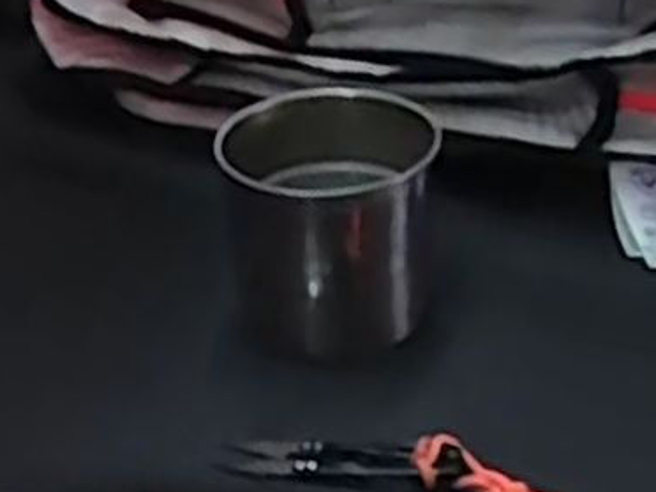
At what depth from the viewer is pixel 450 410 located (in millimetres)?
600

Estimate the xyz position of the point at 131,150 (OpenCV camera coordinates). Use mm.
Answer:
(-118, -57, 759)

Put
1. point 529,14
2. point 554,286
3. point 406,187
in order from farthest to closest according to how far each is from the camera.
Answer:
point 529,14 > point 554,286 > point 406,187

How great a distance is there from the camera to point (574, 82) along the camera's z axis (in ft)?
2.207

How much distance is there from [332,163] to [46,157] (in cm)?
26.4

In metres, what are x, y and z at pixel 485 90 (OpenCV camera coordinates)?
(0.086, -0.084, 0.685)

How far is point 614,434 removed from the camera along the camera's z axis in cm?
61.9

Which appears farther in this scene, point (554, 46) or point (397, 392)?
point (554, 46)

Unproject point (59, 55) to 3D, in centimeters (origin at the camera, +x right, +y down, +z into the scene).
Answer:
(-17.0, -12.1, 80.0)

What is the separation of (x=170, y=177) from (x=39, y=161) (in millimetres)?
135

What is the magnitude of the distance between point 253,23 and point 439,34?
4.59 inches

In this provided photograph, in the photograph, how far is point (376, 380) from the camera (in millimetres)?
608

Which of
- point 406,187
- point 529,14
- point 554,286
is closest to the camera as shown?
point 406,187

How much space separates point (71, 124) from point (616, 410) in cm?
39.3

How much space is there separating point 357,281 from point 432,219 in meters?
0.056

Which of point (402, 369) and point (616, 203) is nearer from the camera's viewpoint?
point (402, 369)

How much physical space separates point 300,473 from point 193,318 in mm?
192

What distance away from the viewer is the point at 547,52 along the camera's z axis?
2.435ft

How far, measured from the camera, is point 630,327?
0.612 m

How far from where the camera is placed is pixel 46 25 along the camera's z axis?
0.797 m

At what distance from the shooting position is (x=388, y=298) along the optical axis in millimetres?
590

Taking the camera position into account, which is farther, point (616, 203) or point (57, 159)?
point (57, 159)

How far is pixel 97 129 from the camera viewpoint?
2.598ft
